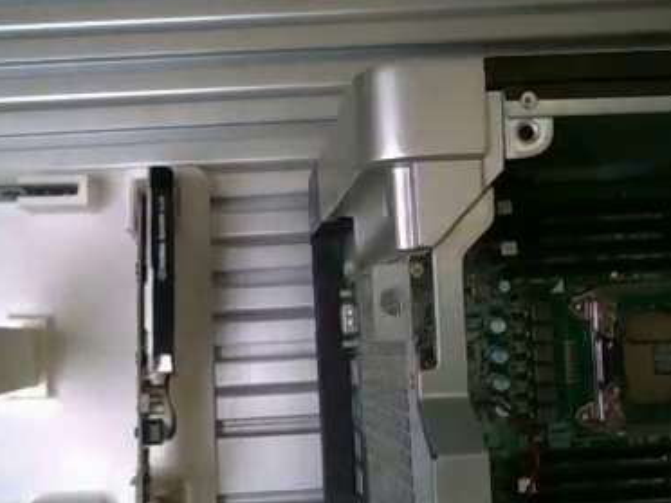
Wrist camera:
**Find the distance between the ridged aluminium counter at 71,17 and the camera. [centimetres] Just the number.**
38.5

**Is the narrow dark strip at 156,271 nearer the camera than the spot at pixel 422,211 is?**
No

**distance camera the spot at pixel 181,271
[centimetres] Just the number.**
36.7

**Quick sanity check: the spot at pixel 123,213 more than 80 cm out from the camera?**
No

